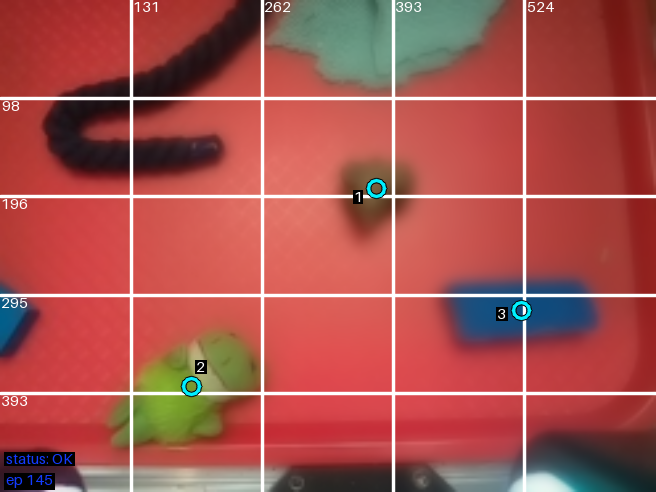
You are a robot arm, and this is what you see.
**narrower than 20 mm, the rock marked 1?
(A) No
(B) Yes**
A

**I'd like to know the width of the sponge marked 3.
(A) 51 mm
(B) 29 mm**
B

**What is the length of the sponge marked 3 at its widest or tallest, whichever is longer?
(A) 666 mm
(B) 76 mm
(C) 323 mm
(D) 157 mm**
B

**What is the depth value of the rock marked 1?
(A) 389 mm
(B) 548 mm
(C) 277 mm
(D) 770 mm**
C

